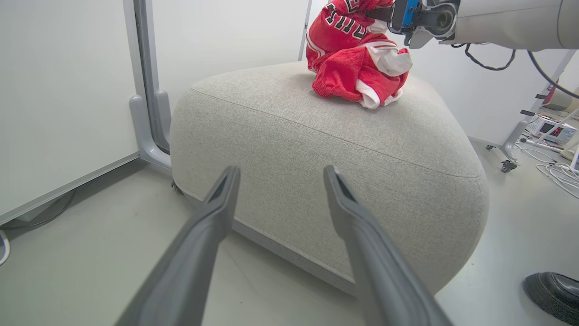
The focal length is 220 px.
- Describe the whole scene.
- A large, rounded, light grey upholstered seat stands on a pale floor, with a bunched red garment on top held by a robot arm coming in from the right. White panels with grey frames stand behind and to the left, and cables and equipment are visible on the right. Two dark gripper fingers reach in from the bottom, and a dark shoe shows at the lower right.
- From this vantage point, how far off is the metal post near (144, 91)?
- 61.6 centimetres
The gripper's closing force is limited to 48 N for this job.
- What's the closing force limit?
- 48 N
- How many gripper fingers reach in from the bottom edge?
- Two
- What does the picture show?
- A robot arm holds a red garment with white trim over a light grey upholstered seat, seen from between two gripper fingers.
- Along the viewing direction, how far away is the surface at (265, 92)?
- 38.5 centimetres
